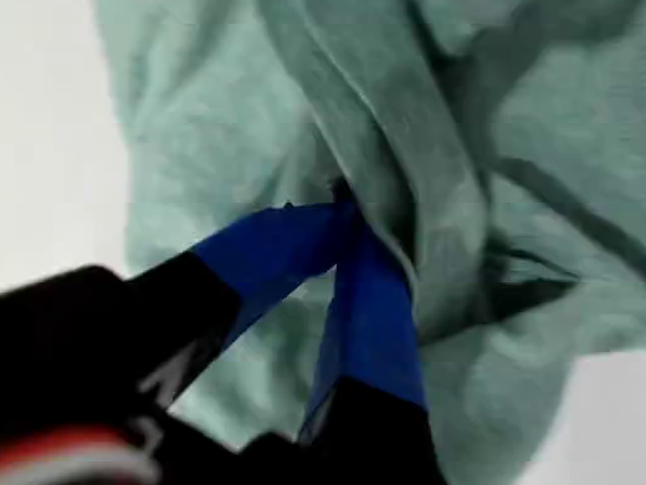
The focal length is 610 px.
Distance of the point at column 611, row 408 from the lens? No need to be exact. 21 centimetres
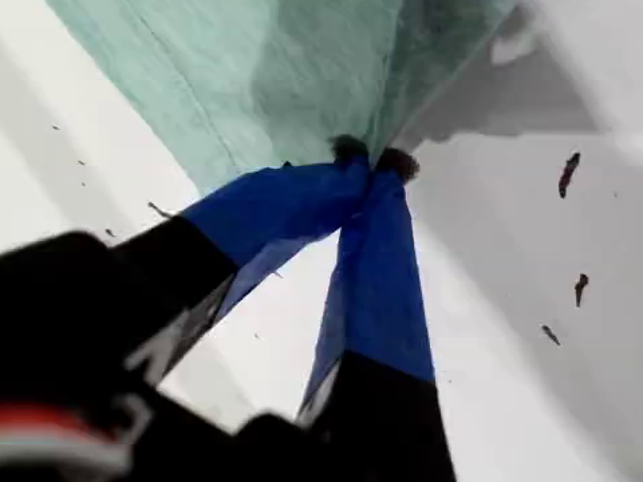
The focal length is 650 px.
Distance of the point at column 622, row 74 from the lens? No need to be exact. 13 centimetres
